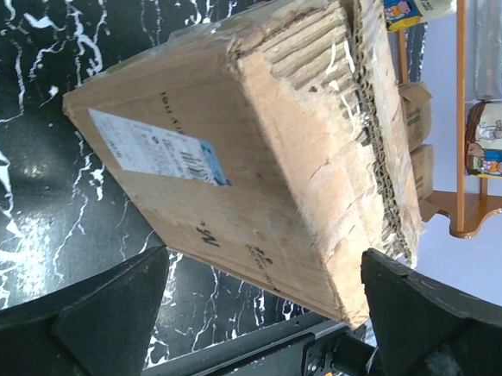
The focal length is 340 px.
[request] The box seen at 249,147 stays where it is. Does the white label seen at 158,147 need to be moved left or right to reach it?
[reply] right
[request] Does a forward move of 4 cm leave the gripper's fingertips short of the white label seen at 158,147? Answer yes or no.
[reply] yes
